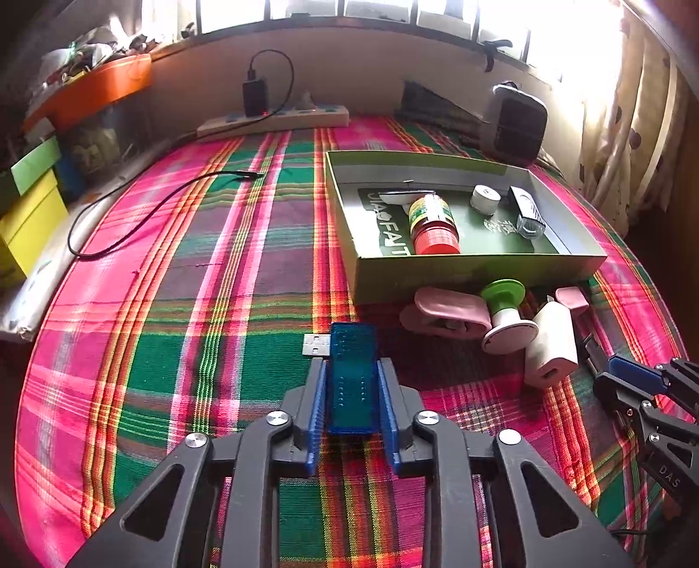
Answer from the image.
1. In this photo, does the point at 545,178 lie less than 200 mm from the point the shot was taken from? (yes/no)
No.
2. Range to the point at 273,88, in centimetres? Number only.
38.6
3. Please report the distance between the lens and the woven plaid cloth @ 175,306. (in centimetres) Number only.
14.6
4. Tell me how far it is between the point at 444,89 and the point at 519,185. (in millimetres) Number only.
326
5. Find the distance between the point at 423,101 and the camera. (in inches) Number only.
16.2
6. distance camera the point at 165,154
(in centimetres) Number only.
32.8
